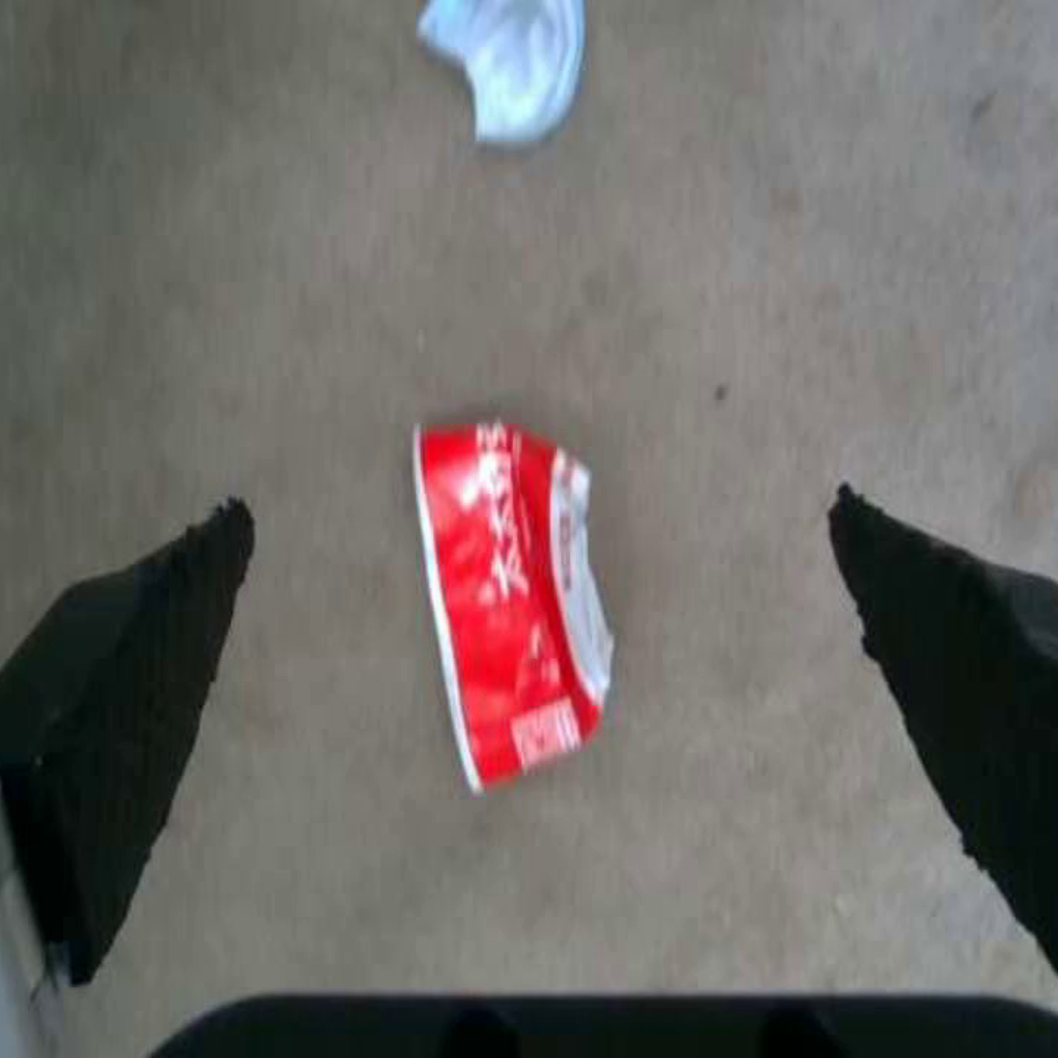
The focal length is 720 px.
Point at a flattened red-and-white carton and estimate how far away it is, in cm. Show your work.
Position in the image: (512, 601)
Opposite edges: (432, 611), (597, 588)
Apparent span = √((597 - 432)² + (611 - 588)²) = 167 px
Real span ≈ 10.0 cm
Depth = focal length × real span / apparent span = 720 × 10.0 / 167 = 43.1 cm
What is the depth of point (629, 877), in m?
0.464
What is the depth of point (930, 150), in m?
0.473
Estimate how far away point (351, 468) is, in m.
0.436
